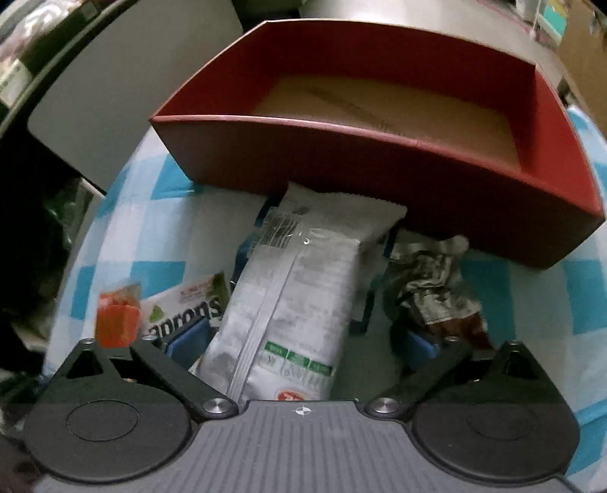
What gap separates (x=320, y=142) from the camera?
131mm

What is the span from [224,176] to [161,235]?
0.07 m

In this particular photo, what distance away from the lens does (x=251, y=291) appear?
0.438ft

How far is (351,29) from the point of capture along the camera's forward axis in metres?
0.20

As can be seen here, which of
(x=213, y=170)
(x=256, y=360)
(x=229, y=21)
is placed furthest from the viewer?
(x=229, y=21)

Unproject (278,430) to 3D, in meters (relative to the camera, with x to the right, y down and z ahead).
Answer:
(-0.005, 0.035, 0.049)

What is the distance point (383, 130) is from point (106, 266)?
0.26 metres

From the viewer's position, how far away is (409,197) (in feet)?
0.47

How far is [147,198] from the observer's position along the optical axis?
8.67 inches

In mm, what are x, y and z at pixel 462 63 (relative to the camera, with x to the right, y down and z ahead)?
(147, -179, 184)

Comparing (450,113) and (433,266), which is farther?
(450,113)

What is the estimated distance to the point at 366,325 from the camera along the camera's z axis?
0.15 metres

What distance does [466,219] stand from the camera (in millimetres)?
138

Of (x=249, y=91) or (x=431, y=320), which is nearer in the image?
(x=431, y=320)

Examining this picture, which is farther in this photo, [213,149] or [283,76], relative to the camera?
[283,76]

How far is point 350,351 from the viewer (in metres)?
0.15

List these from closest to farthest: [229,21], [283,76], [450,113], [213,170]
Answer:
[213,170] → [450,113] → [283,76] → [229,21]

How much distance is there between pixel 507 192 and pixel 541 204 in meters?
0.02

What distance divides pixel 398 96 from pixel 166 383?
27.7cm

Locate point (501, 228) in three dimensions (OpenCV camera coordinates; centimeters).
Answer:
(11.1, -1.7, 13.0)

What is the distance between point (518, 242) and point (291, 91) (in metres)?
0.24

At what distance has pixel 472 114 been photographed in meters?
0.21

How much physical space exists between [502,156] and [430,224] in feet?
0.38
